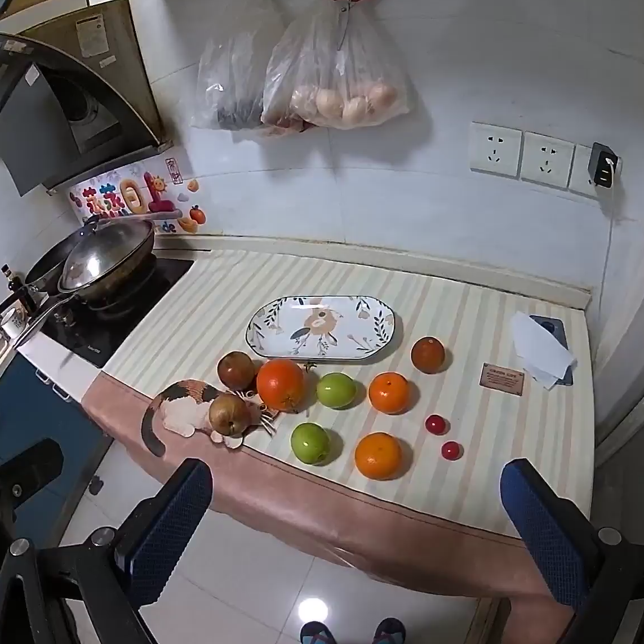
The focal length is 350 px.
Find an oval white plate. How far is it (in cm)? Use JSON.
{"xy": [300, 328], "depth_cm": 65.0}
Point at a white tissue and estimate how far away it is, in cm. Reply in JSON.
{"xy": [544, 359], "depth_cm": 52.2}
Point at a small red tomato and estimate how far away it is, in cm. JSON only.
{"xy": [435, 422], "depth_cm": 48.7}
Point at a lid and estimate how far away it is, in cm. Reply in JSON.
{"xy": [100, 252], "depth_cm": 66.1}
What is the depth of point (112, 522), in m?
1.156
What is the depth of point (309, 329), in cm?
64.5
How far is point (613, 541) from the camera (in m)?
0.063
